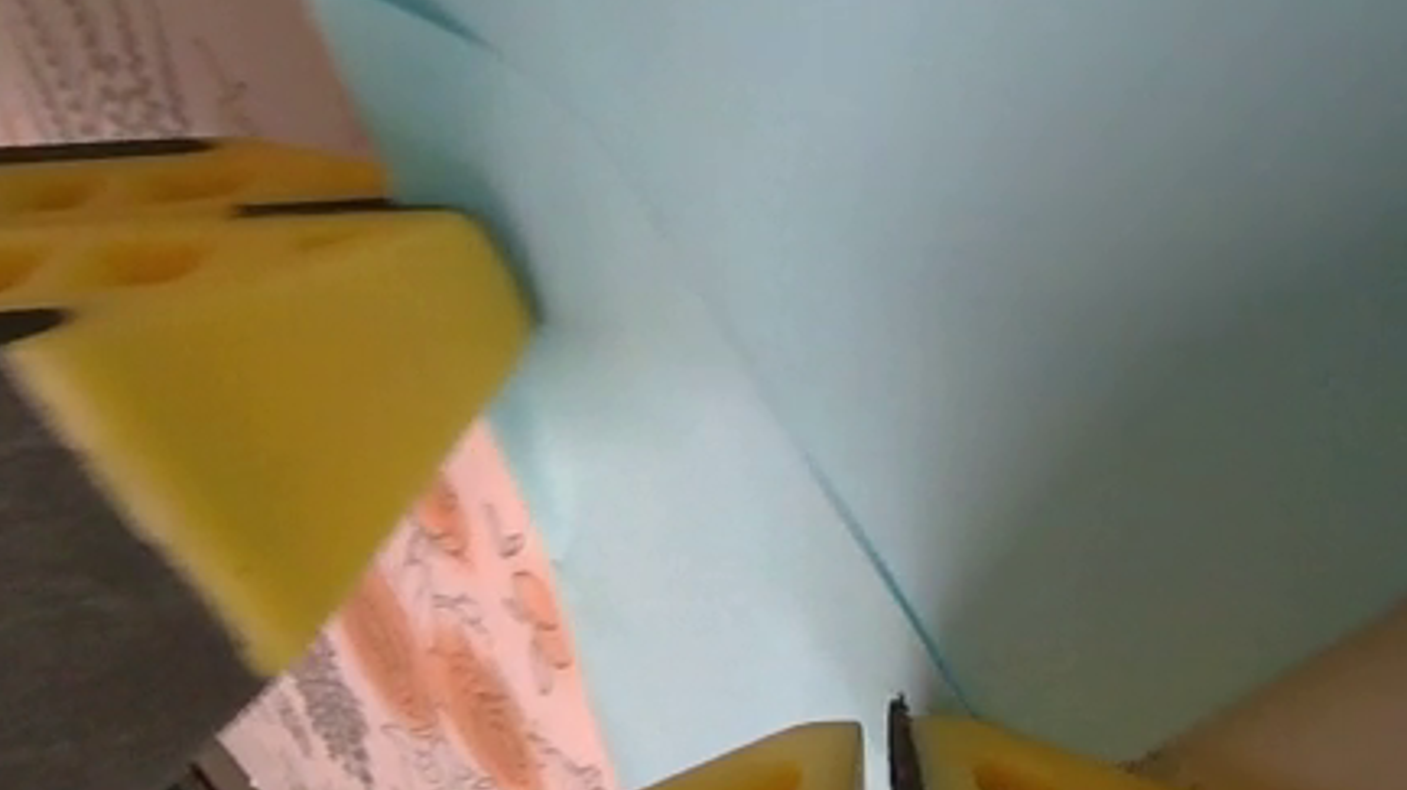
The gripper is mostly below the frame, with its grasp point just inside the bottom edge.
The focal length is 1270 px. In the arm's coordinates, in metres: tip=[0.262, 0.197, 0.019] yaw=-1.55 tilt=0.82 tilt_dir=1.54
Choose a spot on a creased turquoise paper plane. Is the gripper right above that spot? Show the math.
Creased turquoise paper plane: pixel (1220, 30)
Going straight down, the gripper lands at: (970, 715)
Error right in the picture ≈ 0.017 m
Error up in the picture ≈ 0.056 m
Picture right, in the arm's axes = (cos(yaw), sin(yaw)) = (cos(-1.55), sin(-1.55)) = (0.021, -1.000)
Picture up, in the arm's axes = (-sin(yaw), cos(yaw)) = (1.000, 0.021)
Move = error right × picture right + error up × picture up = 0.017 × (0.021, -1.000) + 0.056 × (1.000, 0.021) = (0.056, -0.016) m
New position = tip + move = (0.262, 0.197) + (0.056, -0.016) = (0.318, 0.181) m
Distance to move = √(0.056² + (-0.016)²) = 0.058 m
Lined up (within 0.02 m)? 0.058 ≥ 0.02, so no
